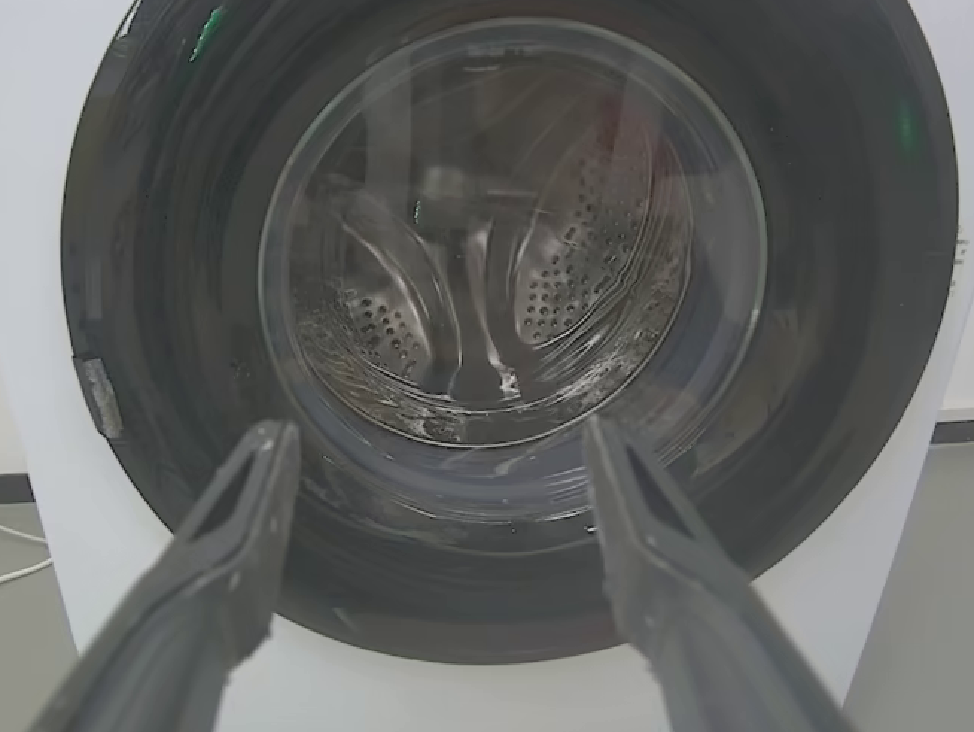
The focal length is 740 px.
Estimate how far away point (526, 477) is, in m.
0.524
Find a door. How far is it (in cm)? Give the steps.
Pixel: (161, 178)
Opposite edges: (61, 272), (949, 272)
Size in the image = 949 - 61 = 888 px
Physical size ≈ 48.2 cm
Depth = focal length · physical size / size in the image = 740 · 48.2 / 888 = 40.2 cm
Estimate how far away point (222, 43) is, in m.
0.343
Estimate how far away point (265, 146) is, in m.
0.384
